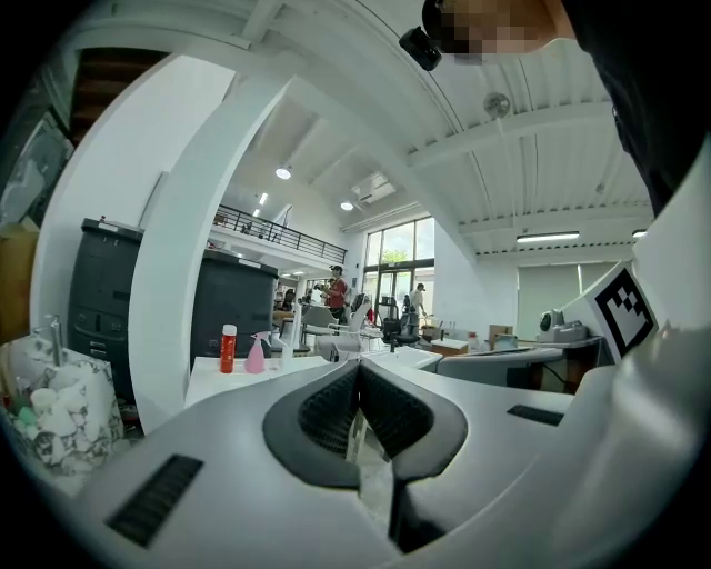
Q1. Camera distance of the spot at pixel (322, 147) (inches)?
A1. 164.7

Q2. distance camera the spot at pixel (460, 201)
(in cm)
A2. 226.6

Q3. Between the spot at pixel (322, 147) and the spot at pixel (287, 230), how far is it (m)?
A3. 3.238

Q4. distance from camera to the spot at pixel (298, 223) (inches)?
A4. 245.3

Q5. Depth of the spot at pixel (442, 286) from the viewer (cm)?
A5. 472.9

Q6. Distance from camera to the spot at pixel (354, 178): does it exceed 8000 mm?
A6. No

